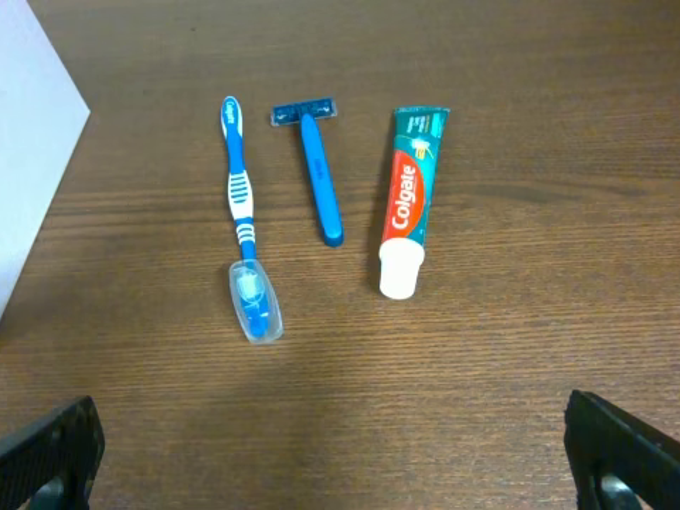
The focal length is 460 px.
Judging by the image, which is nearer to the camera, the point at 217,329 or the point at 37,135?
the point at 217,329

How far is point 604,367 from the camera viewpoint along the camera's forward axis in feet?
0.67

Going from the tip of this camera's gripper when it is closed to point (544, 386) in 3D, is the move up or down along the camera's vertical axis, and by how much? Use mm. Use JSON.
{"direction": "down", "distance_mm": 22}

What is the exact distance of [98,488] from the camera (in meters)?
0.18

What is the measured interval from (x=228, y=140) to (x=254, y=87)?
0.07 meters

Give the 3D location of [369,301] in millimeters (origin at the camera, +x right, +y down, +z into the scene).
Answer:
(14, 23, 227)

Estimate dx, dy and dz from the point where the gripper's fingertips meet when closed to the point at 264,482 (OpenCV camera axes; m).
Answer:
(-0.026, 0.056, 0.087)

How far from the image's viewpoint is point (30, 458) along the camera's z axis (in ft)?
0.23

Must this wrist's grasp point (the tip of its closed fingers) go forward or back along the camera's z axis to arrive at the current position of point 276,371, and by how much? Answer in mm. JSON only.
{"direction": "forward", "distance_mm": 113}

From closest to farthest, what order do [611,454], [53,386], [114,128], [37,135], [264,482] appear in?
[611,454]
[264,482]
[53,386]
[37,135]
[114,128]

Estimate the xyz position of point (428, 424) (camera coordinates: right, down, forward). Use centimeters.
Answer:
(3.7, 7.1, 19.3)

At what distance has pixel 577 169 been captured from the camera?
10.75 inches

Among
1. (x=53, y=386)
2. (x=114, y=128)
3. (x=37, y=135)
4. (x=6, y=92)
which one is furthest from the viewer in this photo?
(x=114, y=128)

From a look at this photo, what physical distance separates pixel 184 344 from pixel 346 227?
10.4 centimetres

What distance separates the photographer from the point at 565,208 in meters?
0.26

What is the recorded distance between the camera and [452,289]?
9.03 inches

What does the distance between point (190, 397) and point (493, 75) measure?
0.943 feet

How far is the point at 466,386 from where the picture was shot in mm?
202

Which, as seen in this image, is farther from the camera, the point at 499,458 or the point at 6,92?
the point at 6,92

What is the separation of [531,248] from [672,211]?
82 mm

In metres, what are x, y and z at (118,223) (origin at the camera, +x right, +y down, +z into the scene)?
(-0.130, -0.019, 0.262)

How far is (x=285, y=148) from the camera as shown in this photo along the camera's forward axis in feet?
0.96

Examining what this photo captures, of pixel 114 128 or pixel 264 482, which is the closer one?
pixel 264 482

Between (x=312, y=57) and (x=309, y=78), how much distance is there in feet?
0.09

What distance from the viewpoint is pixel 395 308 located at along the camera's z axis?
0.23m

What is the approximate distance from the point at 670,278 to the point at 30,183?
342 mm

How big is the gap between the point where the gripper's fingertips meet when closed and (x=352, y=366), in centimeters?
11.5
